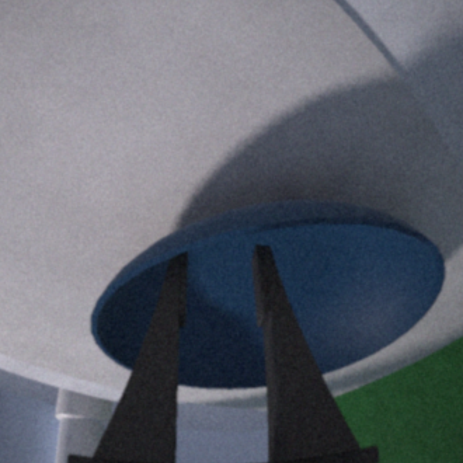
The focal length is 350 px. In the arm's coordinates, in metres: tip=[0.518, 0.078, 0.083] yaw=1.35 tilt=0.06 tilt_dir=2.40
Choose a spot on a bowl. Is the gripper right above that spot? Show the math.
Bowl: at (320, 274)
Going straight down, the gripper lands at: (217, 221)
Offset right in the picture ~ 0.064 m
Offset up in the picture ~ -0.058 m
Picture right, in the arm's axes = (cos(yaw), sin(yaw)) = (cos(1.35), sin(1.35)) = (0.219, 0.976)
Picture up, in the arm's axes = (-sin(yaw), cos(yaw)) = (-0.976, 0.219)
Move = offset right * picture right + offset up * picture up = 0.064 * (0.219, 0.976) + (-0.058) * (-0.976, 0.219) = (0.071, 0.050) m
Goal = tip + move = (0.518, 0.078) + (0.071, 0.050) = (0.589, 0.128) m
Distance to move = sqrt(0.071**2 + 0.050**2) = 0.087 m
Lined up (within 0.02 m)? 0.087 >= 0.02, so no
